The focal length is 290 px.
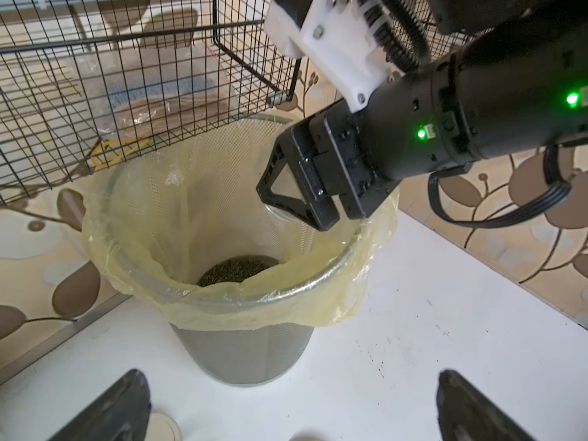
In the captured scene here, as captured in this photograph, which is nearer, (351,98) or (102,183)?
(351,98)

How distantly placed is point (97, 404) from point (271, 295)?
0.150 metres

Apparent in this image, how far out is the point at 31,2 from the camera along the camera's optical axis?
0.250 m

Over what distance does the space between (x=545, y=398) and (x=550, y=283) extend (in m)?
0.248

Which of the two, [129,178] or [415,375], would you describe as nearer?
[129,178]

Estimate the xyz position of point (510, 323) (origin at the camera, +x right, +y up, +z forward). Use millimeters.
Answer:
(399, -178, 538)

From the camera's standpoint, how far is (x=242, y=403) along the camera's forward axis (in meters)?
0.418

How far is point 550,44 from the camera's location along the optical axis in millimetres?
120

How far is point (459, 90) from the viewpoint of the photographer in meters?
0.145

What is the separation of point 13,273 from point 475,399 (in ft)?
1.681

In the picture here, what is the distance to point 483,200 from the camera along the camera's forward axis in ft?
2.069

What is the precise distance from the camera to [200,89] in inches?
11.57

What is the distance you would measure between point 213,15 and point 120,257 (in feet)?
0.992

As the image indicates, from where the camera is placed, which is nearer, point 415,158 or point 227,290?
point 415,158

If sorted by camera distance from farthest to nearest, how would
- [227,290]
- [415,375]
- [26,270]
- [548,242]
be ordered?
[548,242]
[415,375]
[26,270]
[227,290]

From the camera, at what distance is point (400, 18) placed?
0.170 meters

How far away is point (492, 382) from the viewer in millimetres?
468

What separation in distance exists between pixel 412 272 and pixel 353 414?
282 millimetres

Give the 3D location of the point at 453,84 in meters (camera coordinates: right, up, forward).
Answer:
(0.080, 0.064, 0.147)

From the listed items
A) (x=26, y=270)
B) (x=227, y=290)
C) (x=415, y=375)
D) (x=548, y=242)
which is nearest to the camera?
(x=227, y=290)

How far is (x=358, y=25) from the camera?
0.179 metres

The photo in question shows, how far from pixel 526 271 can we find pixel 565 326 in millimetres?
118

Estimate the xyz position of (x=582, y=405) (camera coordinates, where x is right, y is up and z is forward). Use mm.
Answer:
(451, -271, 457)
